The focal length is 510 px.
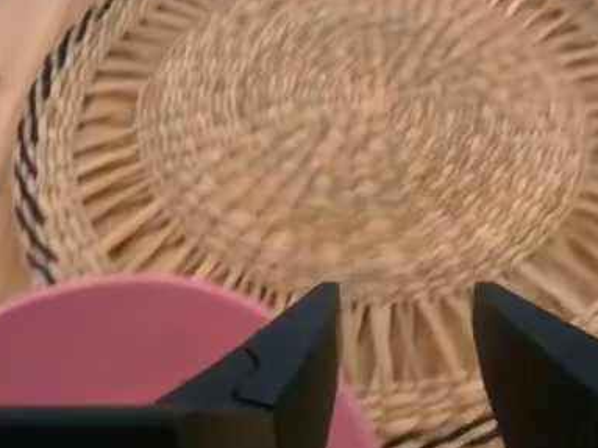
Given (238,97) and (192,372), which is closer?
(192,372)

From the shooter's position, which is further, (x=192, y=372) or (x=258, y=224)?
(x=258, y=224)

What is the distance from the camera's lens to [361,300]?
9.29 inches

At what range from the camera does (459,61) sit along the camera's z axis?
12.44 inches

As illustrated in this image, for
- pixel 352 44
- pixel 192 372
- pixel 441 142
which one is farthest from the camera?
pixel 352 44

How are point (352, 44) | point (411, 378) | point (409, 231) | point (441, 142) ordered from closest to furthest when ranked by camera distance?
point (411, 378) → point (409, 231) → point (441, 142) → point (352, 44)

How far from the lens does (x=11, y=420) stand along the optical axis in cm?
3.8

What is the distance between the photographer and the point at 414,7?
348 mm

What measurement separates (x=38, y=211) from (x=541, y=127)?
0.278m

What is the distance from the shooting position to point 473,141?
0.282m

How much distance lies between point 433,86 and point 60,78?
0.737ft

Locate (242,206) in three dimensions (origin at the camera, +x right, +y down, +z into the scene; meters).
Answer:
(-0.028, -0.009, 0.266)

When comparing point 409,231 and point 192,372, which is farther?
point 409,231

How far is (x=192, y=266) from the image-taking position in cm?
25.2

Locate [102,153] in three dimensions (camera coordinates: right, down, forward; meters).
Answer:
(-0.105, -0.038, 0.288)

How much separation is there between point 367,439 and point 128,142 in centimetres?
21.6

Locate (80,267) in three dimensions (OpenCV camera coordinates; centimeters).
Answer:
(-10.2, 2.1, 25.2)

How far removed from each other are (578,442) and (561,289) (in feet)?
0.643

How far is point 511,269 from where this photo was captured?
240 millimetres

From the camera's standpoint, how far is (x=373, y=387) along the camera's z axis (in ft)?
0.699

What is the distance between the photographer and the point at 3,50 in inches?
13.60

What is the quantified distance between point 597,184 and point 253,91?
20.6cm

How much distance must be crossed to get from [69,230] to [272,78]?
14.2cm
